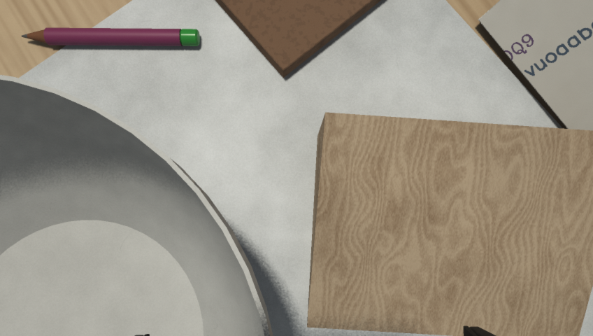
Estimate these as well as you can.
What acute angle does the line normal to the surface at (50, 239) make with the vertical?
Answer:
Approximately 0 degrees
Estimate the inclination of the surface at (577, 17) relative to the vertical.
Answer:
Approximately 38 degrees
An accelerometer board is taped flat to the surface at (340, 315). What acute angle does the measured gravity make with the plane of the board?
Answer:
Approximately 66 degrees
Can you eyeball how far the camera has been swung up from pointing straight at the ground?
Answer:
Approximately 10 degrees
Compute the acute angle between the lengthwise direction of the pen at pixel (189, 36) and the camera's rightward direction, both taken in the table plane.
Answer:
Approximately 0 degrees
